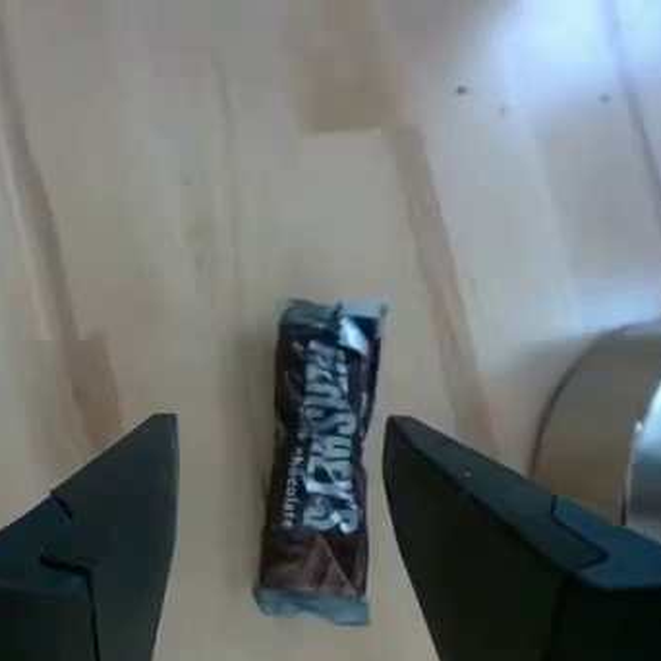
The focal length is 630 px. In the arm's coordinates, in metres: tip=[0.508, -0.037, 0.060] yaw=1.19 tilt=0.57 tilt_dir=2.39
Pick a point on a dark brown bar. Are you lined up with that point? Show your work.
Dark brown bar: at (325, 459)
Where the gripper would land: (226, 451)
Offset right in the image ≈ 0.023 m
Offset up in the image ≈ -0.001 m
Image right, in the arm's axes = (cos(yaw), sin(yaw)) = (cos(1.19), sin(1.19)) = (0.372, 0.928)
Image up, in the arm's axes = (-sin(yaw), cos(yaw)) = (-0.928, 0.372)
Move = offset right × image right + offset up × image up = 0.023 × (0.372, 0.928) + (-0.001) × (-0.928, 0.372) = (0.009, 0.021) m
Goal = tip + move = (0.508, -0.037) + (0.009, 0.021) = (0.517, -0.016) m
Distance to move = √(0.009² + 0.021²) = 0.023 m
Lined up (within 0.02 m)? 0.023 ≥ 0.02, so no
